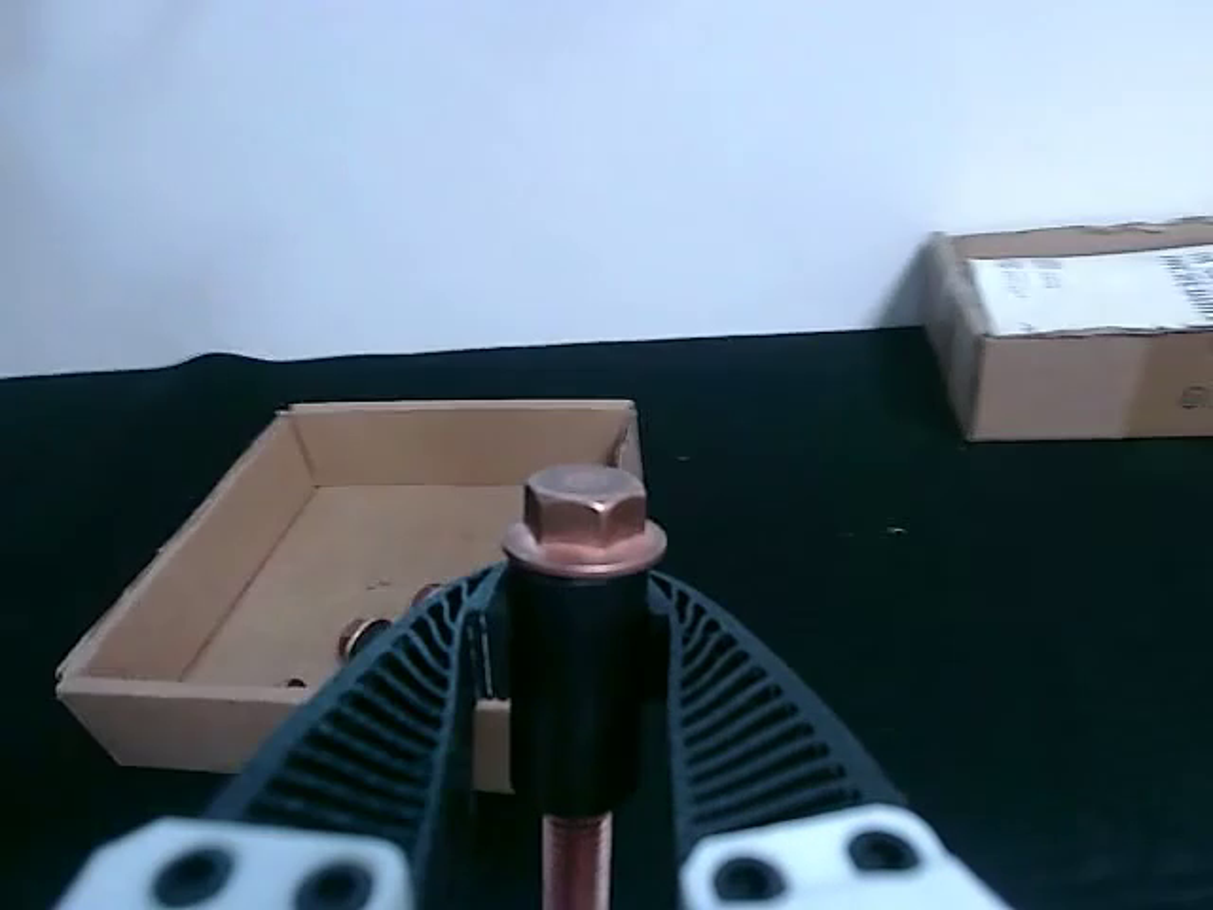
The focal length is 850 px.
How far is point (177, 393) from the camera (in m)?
0.53
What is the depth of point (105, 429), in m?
0.50
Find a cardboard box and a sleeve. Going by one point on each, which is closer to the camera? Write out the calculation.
Cardboard box: at (188, 728), depth: about 27.6 cm
Sleeve: at (569, 683), depth: about 11.7 cm
Compare the depths: 11.7 < 27.6
Answer: sleeve
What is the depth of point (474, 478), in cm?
40.6
